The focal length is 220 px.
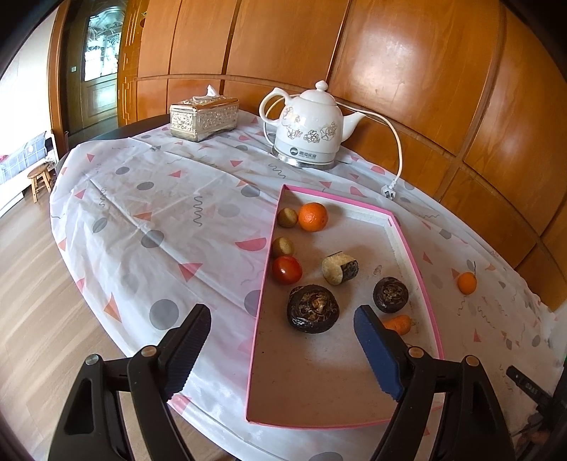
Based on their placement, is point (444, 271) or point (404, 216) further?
point (404, 216)

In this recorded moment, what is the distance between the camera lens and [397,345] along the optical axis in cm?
7.4

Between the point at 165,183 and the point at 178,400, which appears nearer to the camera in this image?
the point at 178,400

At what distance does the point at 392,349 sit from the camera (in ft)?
0.238

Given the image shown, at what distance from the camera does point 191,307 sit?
0.595 ft

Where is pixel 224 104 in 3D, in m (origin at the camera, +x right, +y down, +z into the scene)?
(-0.148, -0.366, 0.461)

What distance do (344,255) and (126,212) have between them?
292mm

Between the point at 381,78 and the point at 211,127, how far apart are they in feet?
1.449

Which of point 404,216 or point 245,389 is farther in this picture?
point 404,216

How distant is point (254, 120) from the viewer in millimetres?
589

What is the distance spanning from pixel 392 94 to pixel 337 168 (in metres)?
0.245

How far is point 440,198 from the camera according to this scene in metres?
0.444

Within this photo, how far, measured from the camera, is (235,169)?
382 mm

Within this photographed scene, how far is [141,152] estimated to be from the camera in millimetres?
390

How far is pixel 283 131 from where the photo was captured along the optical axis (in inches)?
16.24

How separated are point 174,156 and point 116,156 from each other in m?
0.165

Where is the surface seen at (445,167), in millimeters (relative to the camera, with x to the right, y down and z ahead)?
(404, -195, 397)

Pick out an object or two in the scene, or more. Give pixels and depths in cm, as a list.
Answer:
- silver tissue box (204, 118): 43.6 cm
- pink-rimmed tray (360, 242): 29.2 cm
- small tangerine (467, 283): 26.9 cm
- white kettle (307, 131): 38.6 cm
- red tomato (287, 270): 20.7 cm
- small carrot (399, 325): 18.5 cm
